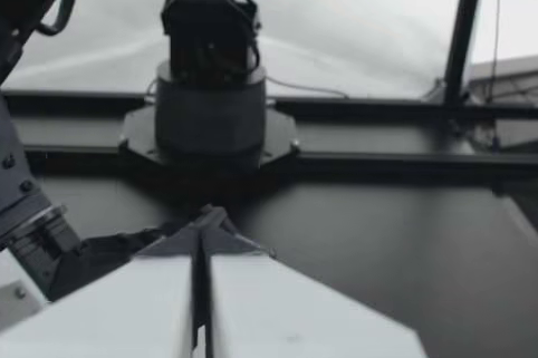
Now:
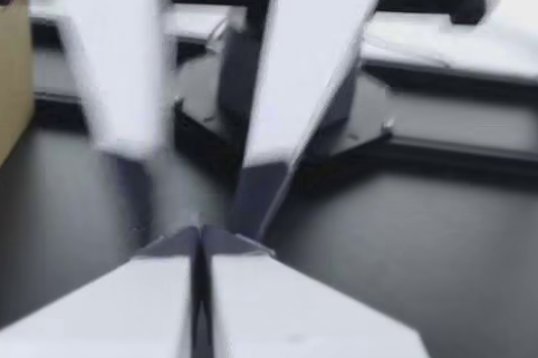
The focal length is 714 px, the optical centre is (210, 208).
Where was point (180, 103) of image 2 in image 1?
[125, 142]
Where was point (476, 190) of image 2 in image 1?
[369, 187]
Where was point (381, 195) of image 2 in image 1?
[293, 197]
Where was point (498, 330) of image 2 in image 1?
[386, 282]
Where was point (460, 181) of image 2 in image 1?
[357, 181]
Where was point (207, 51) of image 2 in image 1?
[145, 103]
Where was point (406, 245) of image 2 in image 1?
[314, 231]
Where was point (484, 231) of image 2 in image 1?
[376, 215]
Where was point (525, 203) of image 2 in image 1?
[408, 193]
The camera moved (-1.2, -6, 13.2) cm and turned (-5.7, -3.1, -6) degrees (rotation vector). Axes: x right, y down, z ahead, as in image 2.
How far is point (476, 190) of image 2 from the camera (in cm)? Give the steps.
Same point in image 1: (369, 187)
Lens distortion: small
Corrected for the turn = (369, 187) rotated by (5.7, 3.1, 6) degrees = (416, 134)
Disparity in x = 416 - 476 = -60 px
Pixels from centre = 416 - 210 = 206 px
Depth = (focal length * move right - pixels from centre * move ahead) / disparity = (714 * (-1.2) - 206 * 13.2) / (-60) = (-856.8 - 2719.2) / (-60) = -3576 / (-60) = 59.6 cm
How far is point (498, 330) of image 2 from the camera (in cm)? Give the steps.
Same point in image 1: (386, 282)
Lens distortion: small
Corrected for the turn = (386, 282) rotated by (5.7, 3.1, 6) degrees = (421, 232)
Disparity in y = 232 - 330 = -98 px
Pixels from centre = 232 - 208 = 24 px
Depth = (focal length * move down - pixels from centre * move ahead) / disparity = (714 * (-6) - 24 * 13.2) / (-98) = (-4284 - 316.8) / (-98) = -4600.8 / (-98) = 46.9 cm
